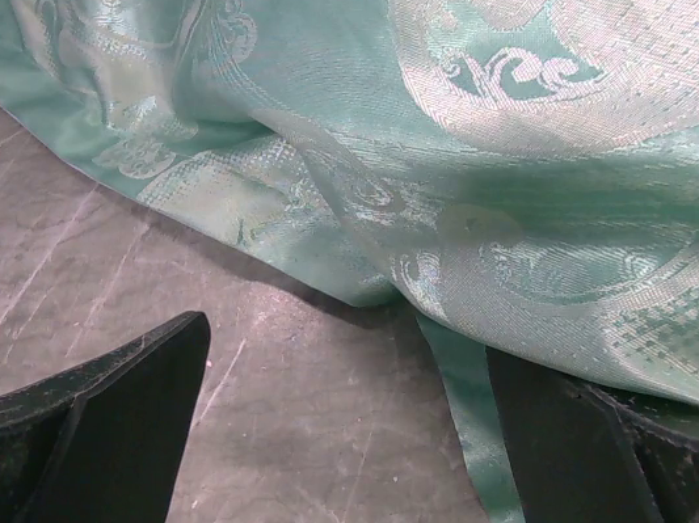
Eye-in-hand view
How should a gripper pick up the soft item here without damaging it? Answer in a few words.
Pinch a fold gently, avoid snagging

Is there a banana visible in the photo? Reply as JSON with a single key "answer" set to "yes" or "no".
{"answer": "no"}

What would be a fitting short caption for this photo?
Shiny patterned fabric near a gripper

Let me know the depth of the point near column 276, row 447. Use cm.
19.6

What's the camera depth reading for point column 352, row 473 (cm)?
19.1

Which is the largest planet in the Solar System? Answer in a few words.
Jupiter

